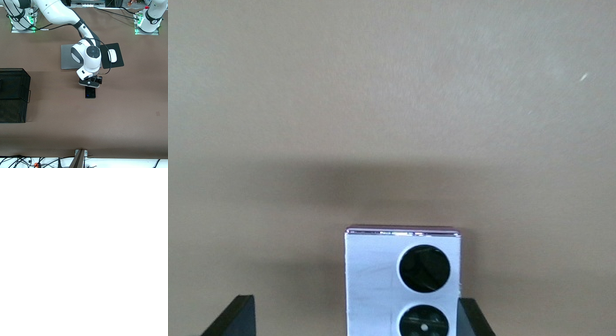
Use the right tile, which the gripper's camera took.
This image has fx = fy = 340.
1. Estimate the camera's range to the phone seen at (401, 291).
22 cm.
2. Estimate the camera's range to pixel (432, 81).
21 cm.
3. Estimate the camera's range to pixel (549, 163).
21 cm.
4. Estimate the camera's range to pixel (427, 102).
21 cm.
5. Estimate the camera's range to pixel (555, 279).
22 cm.
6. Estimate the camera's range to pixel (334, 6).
21 cm.
